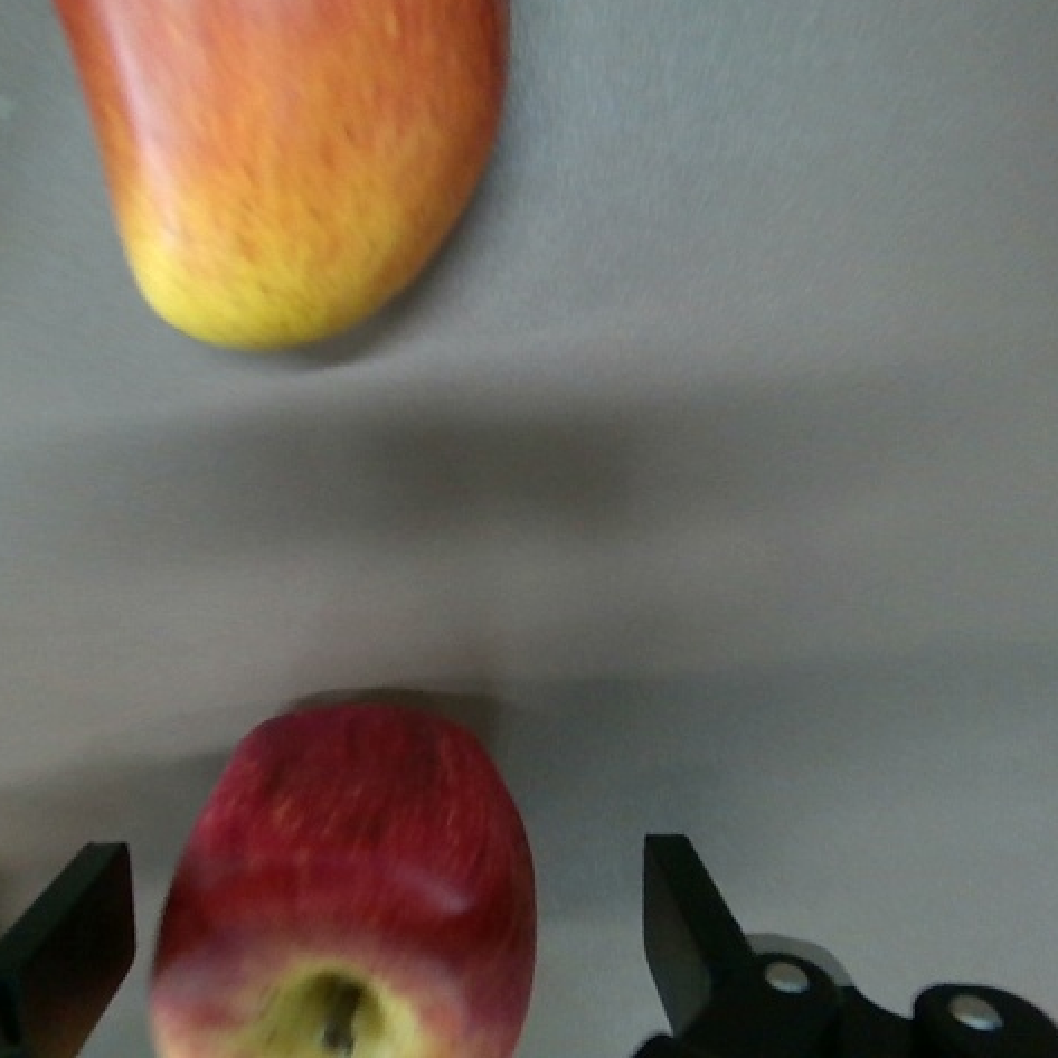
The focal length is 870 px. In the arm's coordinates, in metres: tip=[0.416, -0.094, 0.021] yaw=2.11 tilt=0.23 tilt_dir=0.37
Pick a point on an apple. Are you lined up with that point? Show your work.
Apple: at (347, 918)
Where the gripper would land: (393, 858)
Error right in the image ≈ -0.004 m
Error up in the image ≈ 0.013 m, ignoring height (the point only appears below the landing spot because of the viewpoint)
Image right, in the arm's axes = (cos(yaw), sin(yaw)) = (cos(2.11), sin(2.11)) = (-0.513, 0.858)
Image up, in the arm's axes = (-sin(yaw), cos(yaw)) = (-0.858, -0.513)
Move = error right × image right + error up × image up = -0.004 × (-0.513, 0.858) + 0.013 × (-0.858, -0.513) = (-0.009, -0.010) m
Target = tip + move = (0.416, -0.094) + (-0.009, -0.010) = (0.407, -0.104) m
Length of the move = √((-0.009)² + (-0.010)²) = 0.013 m
Lined up (within 0.02 m)? 0.013 < 0.02, so yes
